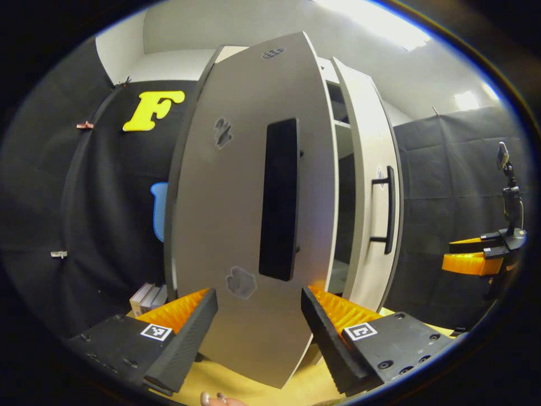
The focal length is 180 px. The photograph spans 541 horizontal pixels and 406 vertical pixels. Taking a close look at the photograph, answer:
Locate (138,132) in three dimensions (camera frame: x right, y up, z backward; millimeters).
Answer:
(-627, 390, -631)

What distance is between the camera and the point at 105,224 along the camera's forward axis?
1.803ft

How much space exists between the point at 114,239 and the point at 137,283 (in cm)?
26.0

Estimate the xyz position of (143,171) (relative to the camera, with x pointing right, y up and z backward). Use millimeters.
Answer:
(-562, 165, -647)

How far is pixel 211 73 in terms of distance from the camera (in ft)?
1.035

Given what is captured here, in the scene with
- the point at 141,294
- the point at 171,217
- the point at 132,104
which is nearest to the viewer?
the point at 171,217

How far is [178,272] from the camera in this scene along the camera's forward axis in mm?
283

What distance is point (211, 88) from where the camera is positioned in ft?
0.965

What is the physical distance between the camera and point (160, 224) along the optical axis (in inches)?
26.34

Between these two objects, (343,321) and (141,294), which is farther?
(141,294)

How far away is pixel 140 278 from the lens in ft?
1.984

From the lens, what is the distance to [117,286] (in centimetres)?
54.1

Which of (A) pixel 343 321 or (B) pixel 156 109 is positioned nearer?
(A) pixel 343 321

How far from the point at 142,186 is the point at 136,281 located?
50.7cm

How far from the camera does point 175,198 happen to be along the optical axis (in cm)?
29.7

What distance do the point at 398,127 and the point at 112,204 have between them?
2.030m

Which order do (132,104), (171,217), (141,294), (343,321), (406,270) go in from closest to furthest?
(343,321), (171,217), (141,294), (132,104), (406,270)

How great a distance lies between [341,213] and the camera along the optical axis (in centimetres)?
65.8

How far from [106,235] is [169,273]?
0.612 metres

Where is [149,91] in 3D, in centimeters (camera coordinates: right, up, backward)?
(-65.4, 71.3, -64.0)

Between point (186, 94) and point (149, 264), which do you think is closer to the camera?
point (149, 264)

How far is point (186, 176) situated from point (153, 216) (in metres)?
0.529

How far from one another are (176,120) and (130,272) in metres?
0.862
